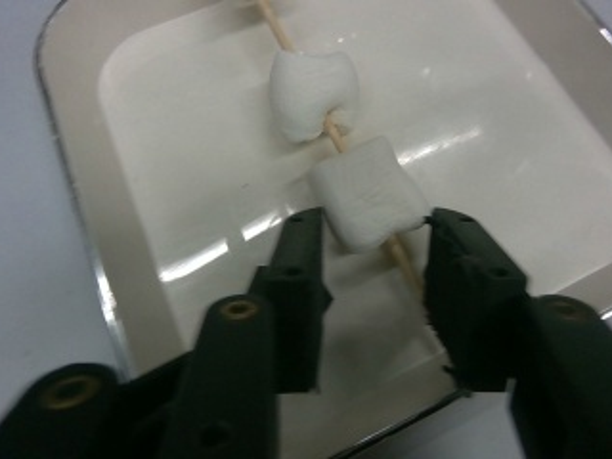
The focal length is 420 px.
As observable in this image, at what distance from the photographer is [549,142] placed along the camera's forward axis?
0.395 feet

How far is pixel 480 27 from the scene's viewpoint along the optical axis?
0.446ft

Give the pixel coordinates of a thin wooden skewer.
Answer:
(337, 132)

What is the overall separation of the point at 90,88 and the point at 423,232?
113 mm

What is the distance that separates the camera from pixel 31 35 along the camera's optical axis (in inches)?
6.01

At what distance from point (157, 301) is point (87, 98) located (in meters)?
0.069

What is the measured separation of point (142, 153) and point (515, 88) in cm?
11.9

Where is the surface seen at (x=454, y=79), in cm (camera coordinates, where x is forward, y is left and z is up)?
(13.0, -4.8, 4.9)

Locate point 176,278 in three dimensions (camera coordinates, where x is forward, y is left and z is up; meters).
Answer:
(0.118, 0.035, -0.013)

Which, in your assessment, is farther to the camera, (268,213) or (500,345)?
(268,213)

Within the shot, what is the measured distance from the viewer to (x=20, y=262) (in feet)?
0.411

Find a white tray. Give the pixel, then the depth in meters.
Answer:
(83, 192), 0.110 meters

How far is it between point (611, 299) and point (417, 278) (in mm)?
49

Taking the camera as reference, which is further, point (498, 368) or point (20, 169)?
point (20, 169)

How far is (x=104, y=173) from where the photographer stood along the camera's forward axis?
12.1cm

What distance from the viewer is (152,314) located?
0.108 metres

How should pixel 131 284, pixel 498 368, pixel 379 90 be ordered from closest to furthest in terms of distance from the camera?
pixel 498 368
pixel 131 284
pixel 379 90

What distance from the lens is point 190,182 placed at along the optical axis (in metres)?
0.127

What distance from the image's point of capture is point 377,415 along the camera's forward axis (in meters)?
0.096
